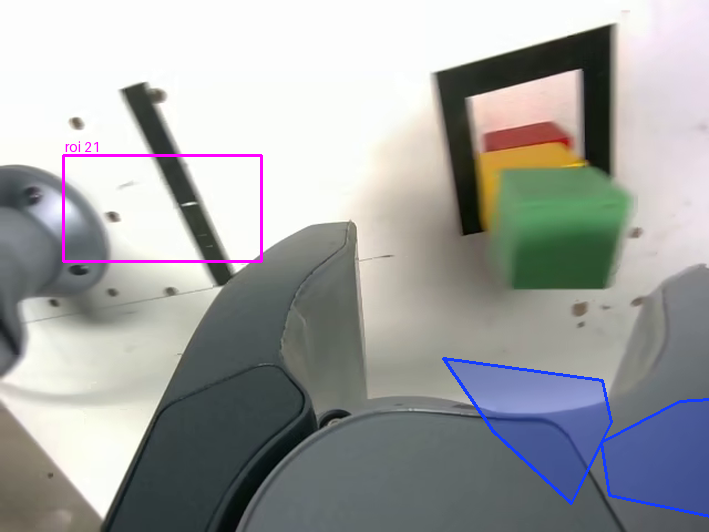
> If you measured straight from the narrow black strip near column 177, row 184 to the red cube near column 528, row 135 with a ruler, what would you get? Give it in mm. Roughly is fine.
228 mm
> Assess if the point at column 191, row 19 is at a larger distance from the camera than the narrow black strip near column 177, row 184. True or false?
false
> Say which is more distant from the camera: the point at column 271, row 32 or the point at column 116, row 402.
the point at column 116, row 402
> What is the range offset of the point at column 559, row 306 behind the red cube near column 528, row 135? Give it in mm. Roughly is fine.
74 mm
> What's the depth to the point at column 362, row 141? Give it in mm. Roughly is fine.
272 mm
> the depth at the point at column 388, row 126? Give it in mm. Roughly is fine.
266 mm
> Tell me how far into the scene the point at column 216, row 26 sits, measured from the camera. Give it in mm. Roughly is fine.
248 mm
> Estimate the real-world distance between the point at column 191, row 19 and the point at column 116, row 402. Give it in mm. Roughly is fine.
349 mm
